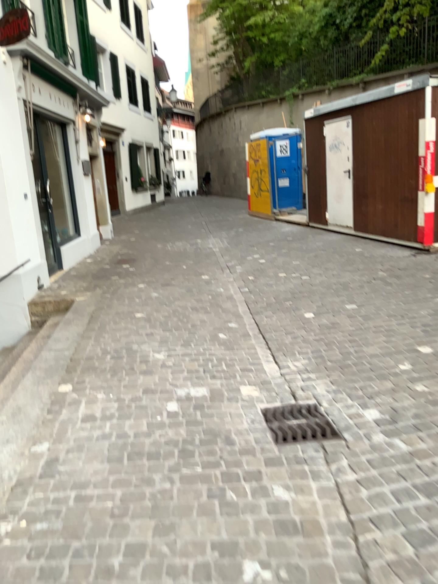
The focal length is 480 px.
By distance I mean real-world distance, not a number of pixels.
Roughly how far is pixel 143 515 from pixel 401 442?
1384 millimetres

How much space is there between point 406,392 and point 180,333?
2.08 m

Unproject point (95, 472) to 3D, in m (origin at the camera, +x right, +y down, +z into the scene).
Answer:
(-0.60, 0.89, 2.36)

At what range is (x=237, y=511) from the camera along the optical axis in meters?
2.09

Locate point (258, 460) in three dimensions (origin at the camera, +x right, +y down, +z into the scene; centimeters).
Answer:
(19, 87, 247)

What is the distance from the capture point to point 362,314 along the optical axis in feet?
15.4

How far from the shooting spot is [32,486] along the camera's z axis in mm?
2283

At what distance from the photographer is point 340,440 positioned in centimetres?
264

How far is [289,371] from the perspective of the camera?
3613 millimetres

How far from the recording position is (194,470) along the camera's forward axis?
2.38 metres

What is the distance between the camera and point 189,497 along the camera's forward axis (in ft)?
7.14

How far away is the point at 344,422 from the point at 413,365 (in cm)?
100

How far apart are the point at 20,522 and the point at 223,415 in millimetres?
1282

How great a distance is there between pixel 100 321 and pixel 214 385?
6.23ft

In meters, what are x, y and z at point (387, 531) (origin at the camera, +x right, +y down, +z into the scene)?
(0.67, 0.97, 1.94)

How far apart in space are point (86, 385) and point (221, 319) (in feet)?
5.85

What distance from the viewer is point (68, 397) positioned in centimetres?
320

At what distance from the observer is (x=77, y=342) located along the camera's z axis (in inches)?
169
